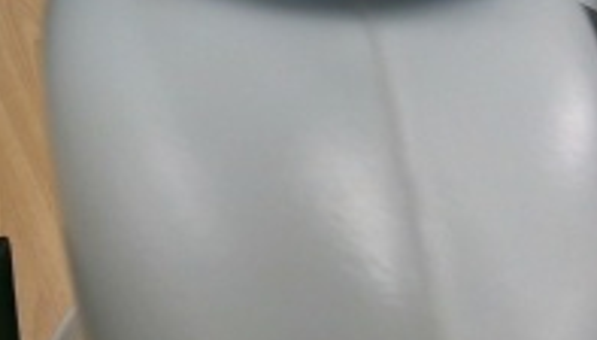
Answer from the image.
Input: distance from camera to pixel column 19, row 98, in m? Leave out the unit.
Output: 0.368
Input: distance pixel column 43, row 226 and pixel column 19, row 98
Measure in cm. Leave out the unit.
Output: 10.5
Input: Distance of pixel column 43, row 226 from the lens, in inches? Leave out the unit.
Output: 11.8
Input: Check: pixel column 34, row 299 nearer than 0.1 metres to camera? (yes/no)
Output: No
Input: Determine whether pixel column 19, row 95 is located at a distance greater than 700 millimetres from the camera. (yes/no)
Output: No
